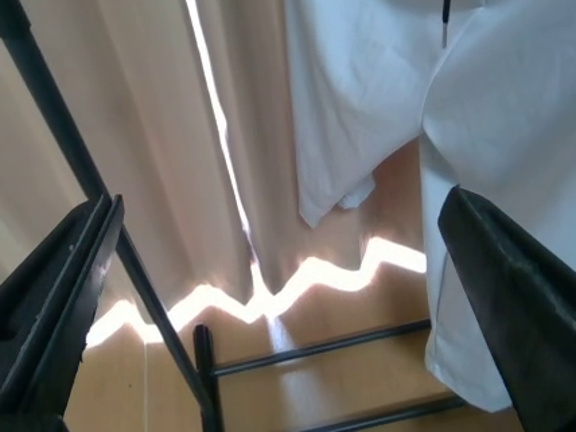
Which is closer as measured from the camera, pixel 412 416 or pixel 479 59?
pixel 479 59

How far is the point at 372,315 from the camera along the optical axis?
0.93 m

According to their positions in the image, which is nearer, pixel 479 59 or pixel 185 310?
pixel 479 59

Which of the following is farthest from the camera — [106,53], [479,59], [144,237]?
[144,237]

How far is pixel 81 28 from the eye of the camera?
502 mm

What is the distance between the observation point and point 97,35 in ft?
1.67

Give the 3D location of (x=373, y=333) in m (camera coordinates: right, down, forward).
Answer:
(0.170, 0.236, 0.902)

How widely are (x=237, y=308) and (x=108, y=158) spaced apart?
0.43 metres

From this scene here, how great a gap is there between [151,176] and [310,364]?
1.588 feet

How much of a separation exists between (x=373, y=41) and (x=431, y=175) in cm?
16.2

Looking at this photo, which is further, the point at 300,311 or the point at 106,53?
the point at 300,311

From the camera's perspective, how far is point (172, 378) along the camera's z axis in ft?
2.85

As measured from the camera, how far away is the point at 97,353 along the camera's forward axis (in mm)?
917

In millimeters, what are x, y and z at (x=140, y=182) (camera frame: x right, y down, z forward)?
(-228, -52, 668)

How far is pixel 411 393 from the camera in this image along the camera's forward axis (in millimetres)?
824

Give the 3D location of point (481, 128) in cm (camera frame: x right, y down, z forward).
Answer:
(16.6, -7.5, 39.9)

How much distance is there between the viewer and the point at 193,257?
0.81 metres

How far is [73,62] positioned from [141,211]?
10.17 inches

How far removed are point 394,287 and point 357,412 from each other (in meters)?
0.28

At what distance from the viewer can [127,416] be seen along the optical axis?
819 mm

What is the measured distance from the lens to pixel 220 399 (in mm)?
834

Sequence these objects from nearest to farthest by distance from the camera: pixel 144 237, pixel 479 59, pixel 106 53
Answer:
pixel 479 59, pixel 106 53, pixel 144 237

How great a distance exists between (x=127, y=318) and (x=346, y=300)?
48.4cm
